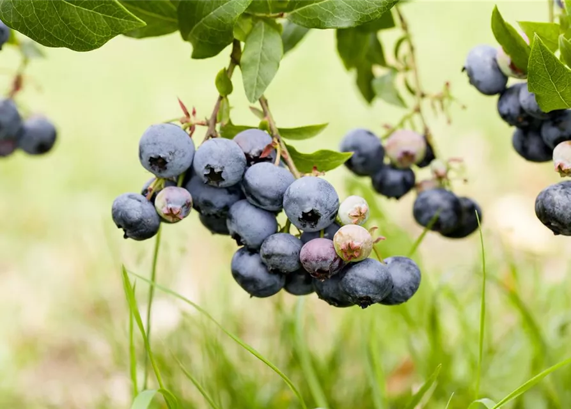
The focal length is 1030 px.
If you measured the blueberry at pixel column 212, row 197 with a tape, what would you get along its longest side in millimetres?
Answer: ~16 mm
The green leaf at pixel column 260, row 59 width in millimetres?
Answer: ~11 mm
How wide is the dark navy berry at pixel column 311, row 203 from the gripper's point of view in millimetres?
Answer: ~15 mm
Can I get the width of the small unripe fruit at pixel column 173, row 204 in millimetres?
Answer: ~10 mm
